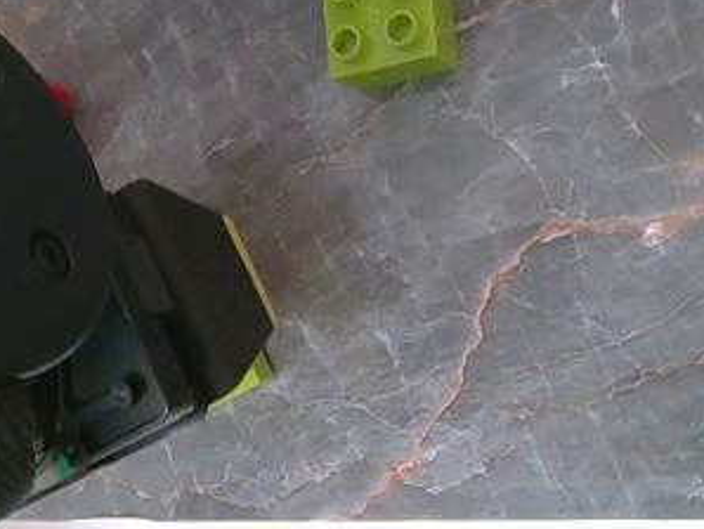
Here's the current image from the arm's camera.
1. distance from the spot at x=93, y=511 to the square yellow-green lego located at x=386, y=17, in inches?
Around 7.8 in.
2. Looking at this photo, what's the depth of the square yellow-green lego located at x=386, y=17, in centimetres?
Close to 26.3 cm.
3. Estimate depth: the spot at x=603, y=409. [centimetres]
I'd say 25.4 cm.
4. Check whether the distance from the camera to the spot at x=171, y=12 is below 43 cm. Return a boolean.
true
